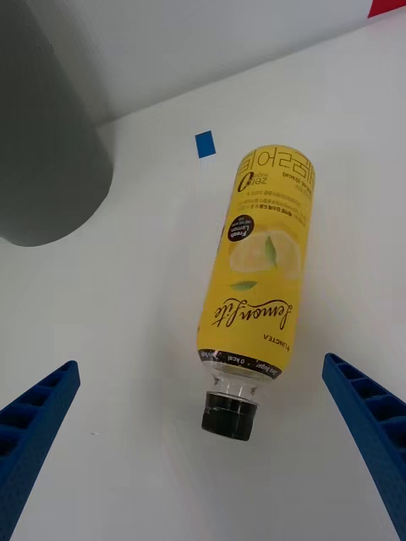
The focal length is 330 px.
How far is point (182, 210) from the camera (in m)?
0.328
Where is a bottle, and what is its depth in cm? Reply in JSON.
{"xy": [262, 271], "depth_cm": 20.8}
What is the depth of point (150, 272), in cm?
30.5
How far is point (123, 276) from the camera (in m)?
0.312
